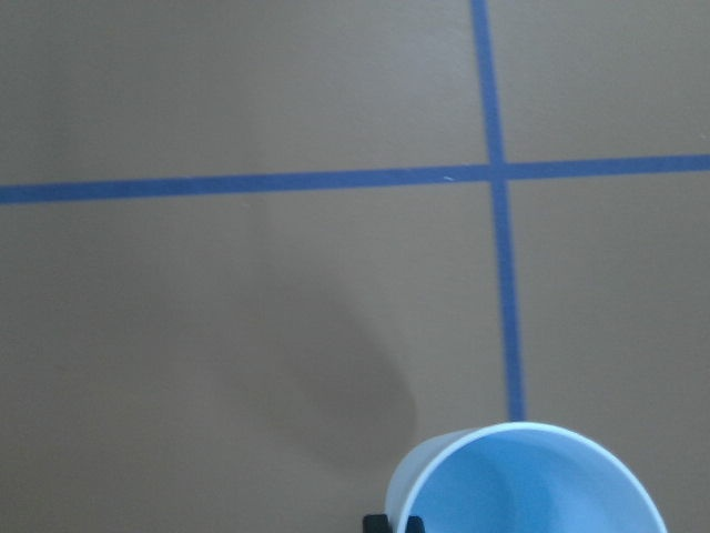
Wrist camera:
The depth of the spot at (537, 27) is 30 cm.
The actual distance between the spot at (202, 120) and the spot at (414, 285) is close to 15 cm.
From the lens, the spot at (202, 120) is about 28 cm away.
The image puts the spot at (255, 414) at a depth of 27 cm.
Along the camera's viewing axis, the spot at (470, 396) is 28 cm out.
The image puts the spot at (499, 356) at a depth of 28 cm.
The depth of the spot at (414, 285) is 28 cm.
The spot at (470, 396) lies at a distance from the spot at (499, 356) of about 3 cm.
